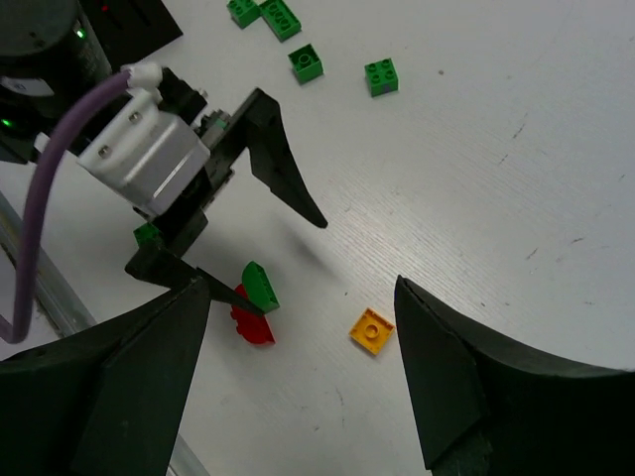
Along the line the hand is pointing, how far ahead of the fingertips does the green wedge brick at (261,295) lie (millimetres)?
119 millimetres more.
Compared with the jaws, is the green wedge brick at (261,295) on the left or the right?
Left, I think.
